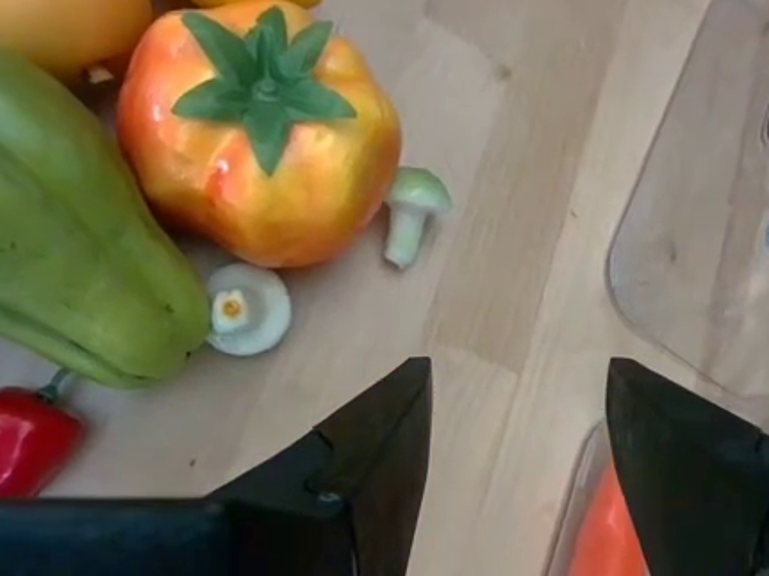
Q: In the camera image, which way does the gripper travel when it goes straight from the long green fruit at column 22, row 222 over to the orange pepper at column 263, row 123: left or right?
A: right
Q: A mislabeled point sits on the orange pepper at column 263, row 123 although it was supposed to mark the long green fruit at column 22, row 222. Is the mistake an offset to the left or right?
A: right
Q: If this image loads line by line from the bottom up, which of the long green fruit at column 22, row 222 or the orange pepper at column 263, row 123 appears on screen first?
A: the long green fruit
